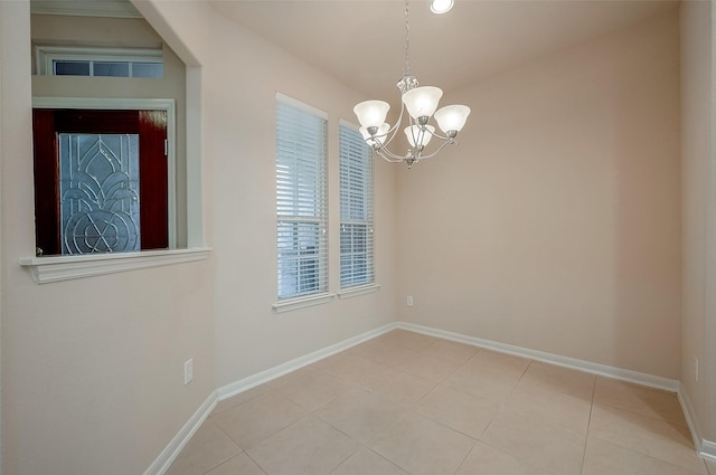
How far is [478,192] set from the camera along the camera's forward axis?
10.5 ft

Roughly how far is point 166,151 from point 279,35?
139cm

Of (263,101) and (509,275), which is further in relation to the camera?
(509,275)

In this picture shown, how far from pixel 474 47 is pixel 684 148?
1810mm

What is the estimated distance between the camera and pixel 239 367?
231cm

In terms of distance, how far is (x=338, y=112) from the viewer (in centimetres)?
315

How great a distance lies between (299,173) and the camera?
2.78m

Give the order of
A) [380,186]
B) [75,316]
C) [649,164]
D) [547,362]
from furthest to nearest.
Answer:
[380,186], [547,362], [649,164], [75,316]

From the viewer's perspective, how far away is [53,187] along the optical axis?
208 cm

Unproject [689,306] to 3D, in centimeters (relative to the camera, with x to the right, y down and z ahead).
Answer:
(232, 49, 196)

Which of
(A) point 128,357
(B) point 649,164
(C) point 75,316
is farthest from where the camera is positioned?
(B) point 649,164

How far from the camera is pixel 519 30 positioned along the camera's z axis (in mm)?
2383

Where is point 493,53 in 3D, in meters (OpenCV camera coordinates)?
(1.30, -1.77, 2.69)

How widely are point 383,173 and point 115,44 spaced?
9.05 feet

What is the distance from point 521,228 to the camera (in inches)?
115

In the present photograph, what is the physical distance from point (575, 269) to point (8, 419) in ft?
11.8

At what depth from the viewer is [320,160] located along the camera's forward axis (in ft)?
9.75

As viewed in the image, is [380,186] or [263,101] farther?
[380,186]

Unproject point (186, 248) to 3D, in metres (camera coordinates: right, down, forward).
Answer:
(-1.19, 0.08, 1.95)

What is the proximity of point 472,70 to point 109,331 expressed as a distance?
3644 mm

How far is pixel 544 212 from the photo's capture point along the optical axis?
2.78m

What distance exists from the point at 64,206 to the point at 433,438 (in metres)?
3.06

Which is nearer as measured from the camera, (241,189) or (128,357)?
(128,357)
